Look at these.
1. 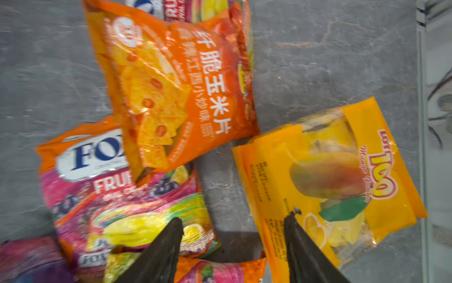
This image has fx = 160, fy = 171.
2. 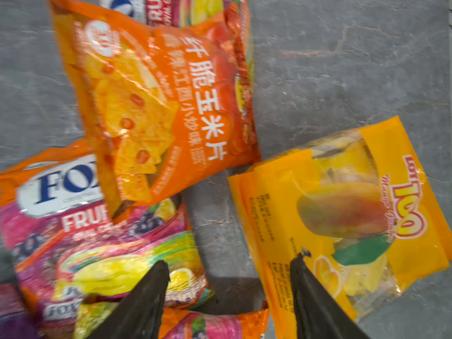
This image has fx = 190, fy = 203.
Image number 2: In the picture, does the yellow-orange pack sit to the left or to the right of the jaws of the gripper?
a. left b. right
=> b.
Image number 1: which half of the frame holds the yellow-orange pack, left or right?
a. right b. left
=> a.
